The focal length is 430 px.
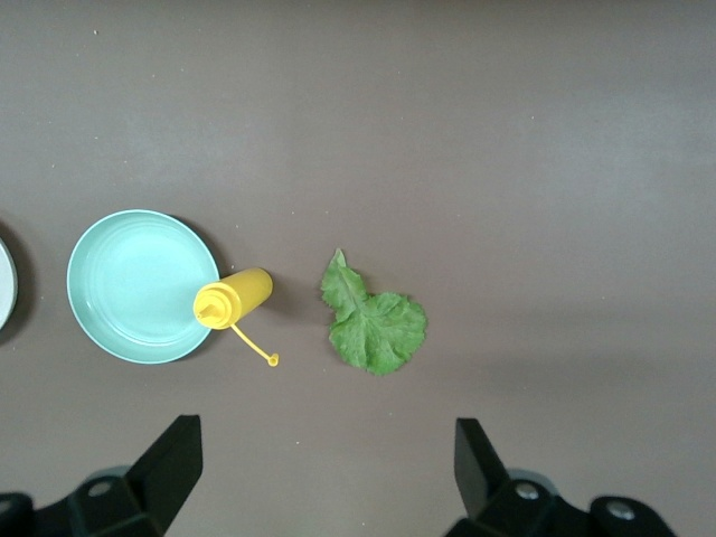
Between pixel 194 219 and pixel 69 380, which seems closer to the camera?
pixel 194 219

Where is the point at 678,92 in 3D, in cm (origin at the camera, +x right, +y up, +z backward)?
(38.0, 21.3, -51.3)

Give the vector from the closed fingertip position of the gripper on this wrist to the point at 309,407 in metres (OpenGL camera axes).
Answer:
(-0.059, -0.126, -0.423)

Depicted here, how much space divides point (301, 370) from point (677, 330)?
19.35 inches

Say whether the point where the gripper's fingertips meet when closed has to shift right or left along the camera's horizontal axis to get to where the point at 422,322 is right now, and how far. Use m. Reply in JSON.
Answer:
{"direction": "right", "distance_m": 0.090}

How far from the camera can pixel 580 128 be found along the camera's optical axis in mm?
523

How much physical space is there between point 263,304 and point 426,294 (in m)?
0.213

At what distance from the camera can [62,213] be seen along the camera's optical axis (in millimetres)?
562

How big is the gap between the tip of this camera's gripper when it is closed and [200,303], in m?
0.288

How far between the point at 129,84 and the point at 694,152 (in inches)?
27.58

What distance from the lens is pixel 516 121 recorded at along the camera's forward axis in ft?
1.721

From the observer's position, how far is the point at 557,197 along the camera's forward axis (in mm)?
535

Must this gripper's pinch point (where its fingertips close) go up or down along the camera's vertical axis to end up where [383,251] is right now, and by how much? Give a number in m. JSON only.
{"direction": "up", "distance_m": 0.084}

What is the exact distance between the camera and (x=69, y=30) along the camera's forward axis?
20.84 inches

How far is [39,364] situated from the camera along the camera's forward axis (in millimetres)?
592

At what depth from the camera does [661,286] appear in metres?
0.545

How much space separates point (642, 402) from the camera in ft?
1.862

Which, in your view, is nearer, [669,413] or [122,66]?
[122,66]

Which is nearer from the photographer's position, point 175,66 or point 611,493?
point 175,66

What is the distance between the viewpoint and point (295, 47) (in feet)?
1.713

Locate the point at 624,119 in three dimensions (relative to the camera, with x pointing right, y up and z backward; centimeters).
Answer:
(32.0, 18.4, -52.0)

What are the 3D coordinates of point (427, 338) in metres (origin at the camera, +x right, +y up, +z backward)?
(0.088, -0.089, -0.567)

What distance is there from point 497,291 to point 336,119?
297 mm

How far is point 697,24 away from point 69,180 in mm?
790

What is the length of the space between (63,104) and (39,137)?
53mm
